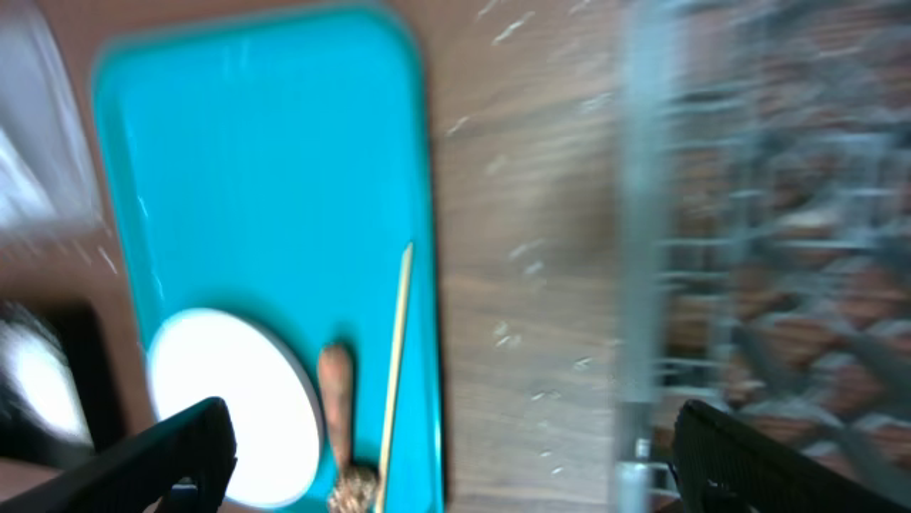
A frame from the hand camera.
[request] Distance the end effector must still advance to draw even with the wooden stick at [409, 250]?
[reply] 22.4 centimetres.
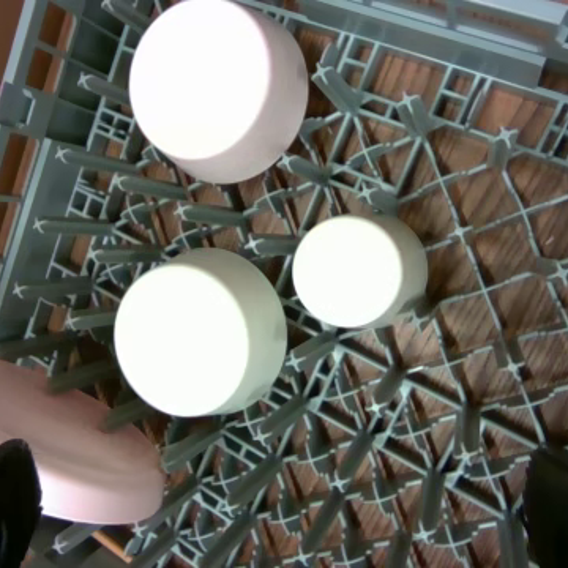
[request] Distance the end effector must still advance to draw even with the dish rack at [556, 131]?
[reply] 26.2 centimetres.
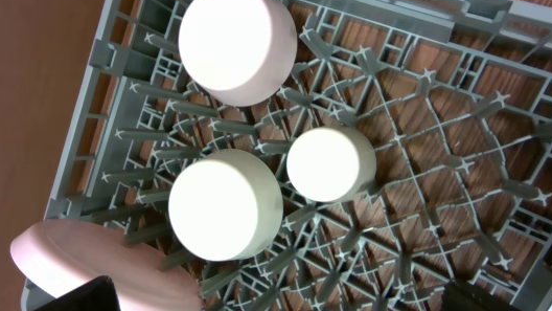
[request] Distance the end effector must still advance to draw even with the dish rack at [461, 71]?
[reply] 26.1 centimetres.
